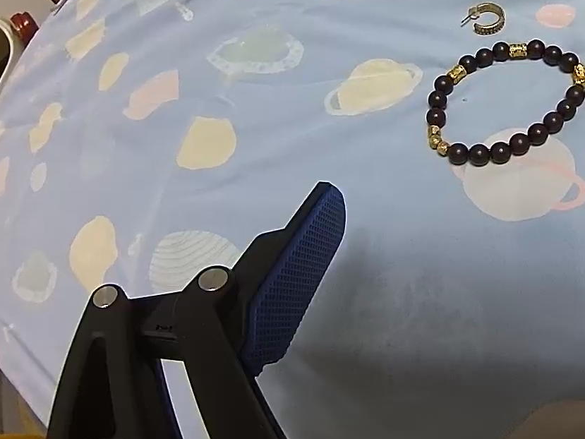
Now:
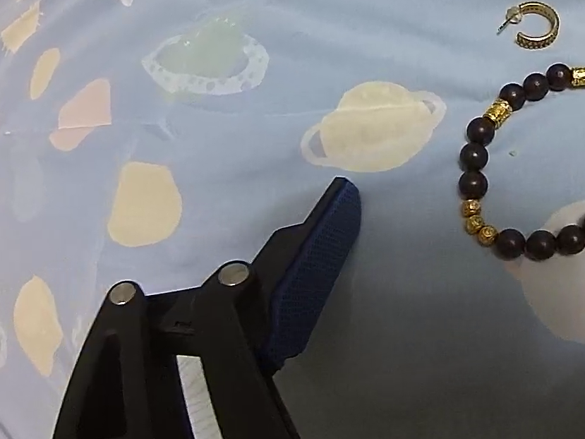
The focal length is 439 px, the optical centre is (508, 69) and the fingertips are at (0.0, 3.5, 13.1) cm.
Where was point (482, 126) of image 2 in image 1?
[444, 81]
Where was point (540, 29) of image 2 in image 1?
[490, 21]
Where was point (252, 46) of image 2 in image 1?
[292, 41]
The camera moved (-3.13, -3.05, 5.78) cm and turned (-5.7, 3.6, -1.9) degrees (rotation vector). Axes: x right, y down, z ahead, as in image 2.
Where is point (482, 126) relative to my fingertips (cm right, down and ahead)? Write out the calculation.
In image 1: (444, 81)
Lens distortion: small
With the camera's turn undone = (444, 81) rotated by (5.7, -3.6, 1.9) degrees = (416, 35)
Parallax in y = 35 - 126 = -91 px
Pixels from centre = 35 - 69 = -34 px
Depth = (focal length * move down - pixels from centre * move ahead) / parallax = (439 * (-3.05) - (-34) * 5.78) / (-91) = (-1338.95 - (-196.52)) / (-91) = -1142.43 / (-91) = 12.6 cm
Right of the camera = (x - centre x) * depth / focal length = (482 - 508) * 12.6 / 439 = -0.7 cm
Down from the camera = (y - centre y) * depth / focal length = (126 - 69) * 12.6 / 439 = 1.6 cm
From the fingertips = (right, down, depth) - fingertips = (-0.7, 1.6, 12.6) - (0.0, 3.5, 13.1) = (-0.7, -1.9, -0.5) cm
If I closed now, would that point be between the fingertips? no
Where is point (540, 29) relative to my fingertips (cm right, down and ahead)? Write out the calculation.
In image 1: (490, 21)
Lens distortion: small
With the camera's turn undone = (490, 21) rotated by (5.7, -3.6, 1.9) degrees = (464, -25)
Parallax in x = 464 - 540 = -76 px
Pixels from centre = 464 - 508 = -44 px
Depth = (focal length * move right - pixels from centre * move ahead) / parallax = (439 * (-3.13) - (-44) * 5.78) / (-76) = (-1374.07 - (-254.32)) / (-76) = -1119.75 / (-76) = 14.7 cm
Right of the camera = (x - centre x) * depth / focal length = (540 - 508) * 14.7 / 439 = 1.1 cm
Down from the camera = (y - centre y) * depth / focal length = (29 - 69) * 14.7 / 439 = -1.3 cm
From the fingertips = (right, down, depth) - fingertips = (1.1, -1.3, 14.7) - (0.0, 3.5, 13.1) = (1.1, -4.8, 1.6) cm
If I closed now, would that point be between the fingertips? no
